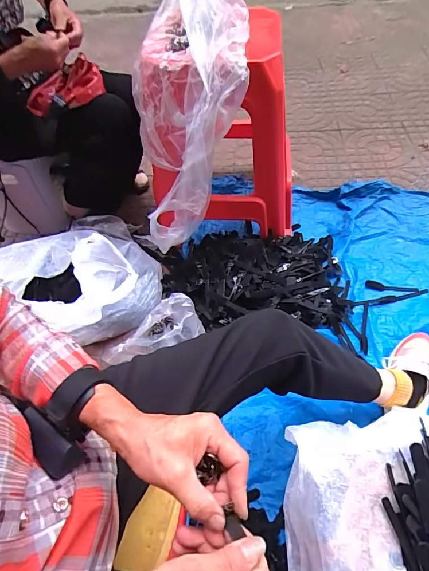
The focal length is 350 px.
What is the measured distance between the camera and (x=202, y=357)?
0.535 metres

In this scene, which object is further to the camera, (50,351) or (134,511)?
(134,511)

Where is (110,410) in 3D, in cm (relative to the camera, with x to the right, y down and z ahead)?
(-9.2, 11.2, 31.5)

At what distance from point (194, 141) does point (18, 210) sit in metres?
0.674

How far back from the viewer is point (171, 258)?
1.059m

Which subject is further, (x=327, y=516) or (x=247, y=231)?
(x=247, y=231)

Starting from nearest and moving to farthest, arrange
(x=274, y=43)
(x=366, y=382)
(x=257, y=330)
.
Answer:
(x=257, y=330) < (x=366, y=382) < (x=274, y=43)

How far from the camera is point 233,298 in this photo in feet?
2.839

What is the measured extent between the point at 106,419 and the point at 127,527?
233mm

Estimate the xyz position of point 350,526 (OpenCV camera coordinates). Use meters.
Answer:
(0.179, 0.316, 0.449)

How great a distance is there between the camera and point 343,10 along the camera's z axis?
2.206 m

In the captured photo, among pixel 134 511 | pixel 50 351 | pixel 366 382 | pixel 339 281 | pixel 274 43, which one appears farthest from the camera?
pixel 339 281

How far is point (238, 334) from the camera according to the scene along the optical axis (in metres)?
0.536

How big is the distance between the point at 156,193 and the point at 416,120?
1218mm

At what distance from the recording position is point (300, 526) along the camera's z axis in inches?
19.30

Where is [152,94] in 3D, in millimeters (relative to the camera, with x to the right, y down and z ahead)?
(-132, -412, 765)

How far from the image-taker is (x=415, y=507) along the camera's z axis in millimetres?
426

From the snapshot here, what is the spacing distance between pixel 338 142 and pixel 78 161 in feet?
3.282

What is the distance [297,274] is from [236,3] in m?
0.619

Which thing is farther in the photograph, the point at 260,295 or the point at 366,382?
the point at 260,295

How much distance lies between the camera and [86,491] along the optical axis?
0.337m

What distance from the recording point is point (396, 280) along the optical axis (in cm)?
97.6

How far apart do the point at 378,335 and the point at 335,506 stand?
0.522 meters
